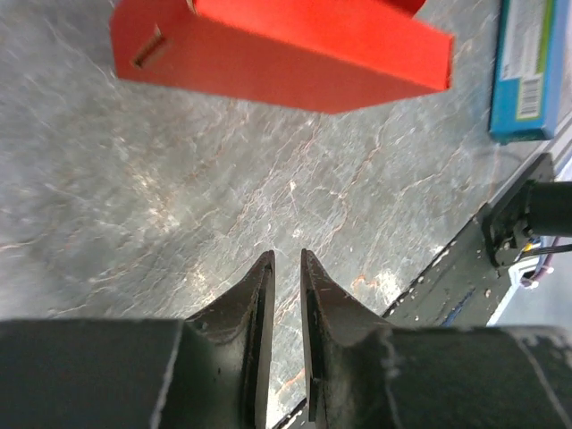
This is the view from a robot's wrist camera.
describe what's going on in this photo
a black two-fingered gripper is pointing at a grey, marbled surface. a red box-like object is at the top of the view and a blue box with a barcode is in the upper right corner. there's also some dark hardware with a cable along the right side.
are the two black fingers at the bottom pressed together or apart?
slightly apart
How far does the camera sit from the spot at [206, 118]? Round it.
Approx. 7 inches
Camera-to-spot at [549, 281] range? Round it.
Approx. 20 inches
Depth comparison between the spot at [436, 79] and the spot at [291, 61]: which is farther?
The spot at [436, 79]
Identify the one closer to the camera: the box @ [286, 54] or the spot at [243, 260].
The box @ [286, 54]
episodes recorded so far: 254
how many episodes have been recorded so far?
254 episodes have been recorded so far.
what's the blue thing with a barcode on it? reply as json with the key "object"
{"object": "box"}
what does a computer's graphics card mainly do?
it mainly handles drawing images and video for the screen.
